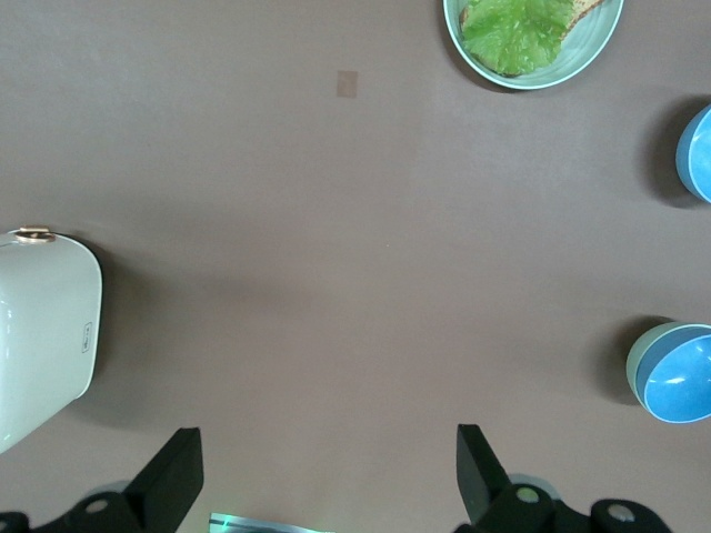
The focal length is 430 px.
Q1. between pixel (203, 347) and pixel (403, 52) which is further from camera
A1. pixel (203, 347)

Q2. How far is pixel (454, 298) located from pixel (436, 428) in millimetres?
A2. 197

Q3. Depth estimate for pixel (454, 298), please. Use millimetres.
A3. 573

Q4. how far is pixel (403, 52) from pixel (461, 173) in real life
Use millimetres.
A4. 158

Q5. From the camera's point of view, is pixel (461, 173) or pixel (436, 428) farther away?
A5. pixel (436, 428)

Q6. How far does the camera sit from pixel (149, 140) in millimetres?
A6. 524

